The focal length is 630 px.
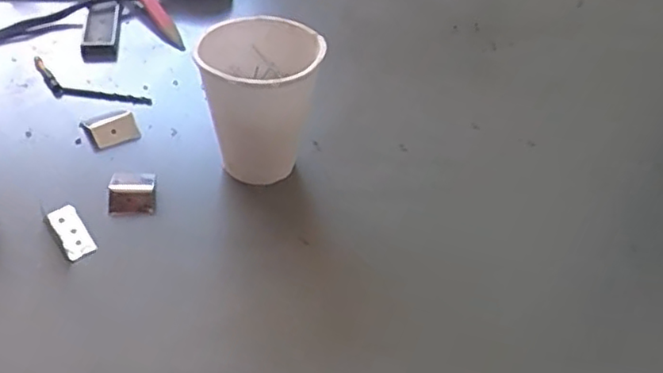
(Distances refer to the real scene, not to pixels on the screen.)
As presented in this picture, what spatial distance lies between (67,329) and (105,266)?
4.7 centimetres

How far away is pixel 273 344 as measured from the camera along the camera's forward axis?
0.336m

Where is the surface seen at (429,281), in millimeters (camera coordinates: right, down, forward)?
(59, 57, 377)

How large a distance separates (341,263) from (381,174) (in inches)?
3.49

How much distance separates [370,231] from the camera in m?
0.405

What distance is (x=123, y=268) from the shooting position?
14.26 inches

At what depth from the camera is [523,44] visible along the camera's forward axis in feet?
2.021

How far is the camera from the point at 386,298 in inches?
14.35

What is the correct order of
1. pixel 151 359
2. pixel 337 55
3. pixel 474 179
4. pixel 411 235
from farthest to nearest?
1. pixel 337 55
2. pixel 474 179
3. pixel 411 235
4. pixel 151 359

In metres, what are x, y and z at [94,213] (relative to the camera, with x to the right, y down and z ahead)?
(-0.145, 0.016, 0.384)

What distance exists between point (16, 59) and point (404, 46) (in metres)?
0.325

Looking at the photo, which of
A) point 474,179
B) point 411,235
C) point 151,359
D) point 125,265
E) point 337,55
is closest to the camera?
point 151,359

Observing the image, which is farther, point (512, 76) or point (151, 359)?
point (512, 76)

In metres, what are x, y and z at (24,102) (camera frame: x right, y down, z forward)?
(-0.226, -0.062, 0.461)

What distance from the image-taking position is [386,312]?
35.8cm

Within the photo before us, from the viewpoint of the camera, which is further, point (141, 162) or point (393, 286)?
point (141, 162)

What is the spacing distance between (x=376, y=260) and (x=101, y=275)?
16.2 centimetres

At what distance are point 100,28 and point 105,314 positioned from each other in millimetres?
303

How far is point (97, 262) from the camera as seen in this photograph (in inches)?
14.25

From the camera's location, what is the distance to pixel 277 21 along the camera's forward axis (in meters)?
0.399

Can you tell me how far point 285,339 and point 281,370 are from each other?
19 mm

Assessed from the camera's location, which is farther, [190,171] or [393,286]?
[190,171]

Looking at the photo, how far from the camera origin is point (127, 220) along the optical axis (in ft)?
1.268
